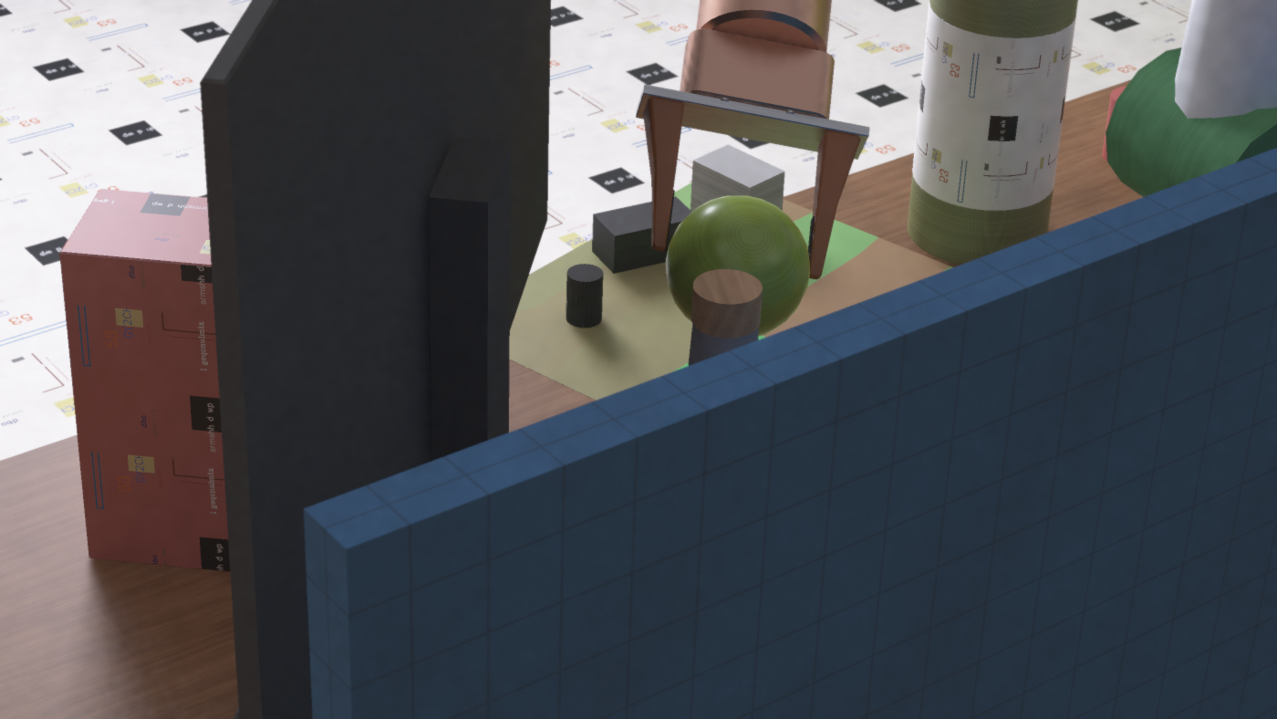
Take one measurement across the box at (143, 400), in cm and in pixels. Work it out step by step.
True size ≈ 19.1 cm
Edge pixels: (131, 191), (154, 564)
Size in pixels = √((154 − 131)² + (564 − 191)²) = 374 px
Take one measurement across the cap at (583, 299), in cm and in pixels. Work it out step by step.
True size ≈ 3.8 cm
Edge pixels: (583, 328), (585, 264)
Size in pixels = √((585 − 583)² + (328 − 264)²) = 64 px
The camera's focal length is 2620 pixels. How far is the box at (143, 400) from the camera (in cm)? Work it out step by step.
Depth = focal length × true size ÷ size in pixels = 2620 × 19.1 ÷ 374 = 133.8 cm
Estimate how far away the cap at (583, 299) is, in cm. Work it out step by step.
Depth = focal length × true size ÷ size in pixels = 2620 × 3.8 ÷ 64 = 155.6 cm
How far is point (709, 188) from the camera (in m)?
1.642
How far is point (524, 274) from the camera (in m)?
1.400
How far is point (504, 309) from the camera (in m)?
1.162
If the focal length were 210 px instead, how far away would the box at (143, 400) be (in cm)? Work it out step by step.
Depth = focal length × true size ÷ size in pixels = 210 × 19.1 ÷ 374 = 10.7 cm
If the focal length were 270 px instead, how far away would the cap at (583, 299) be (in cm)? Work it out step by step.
Depth = focal length × true size ÷ size in pixels = 270 × 3.8 ÷ 64 = 16.0 cm
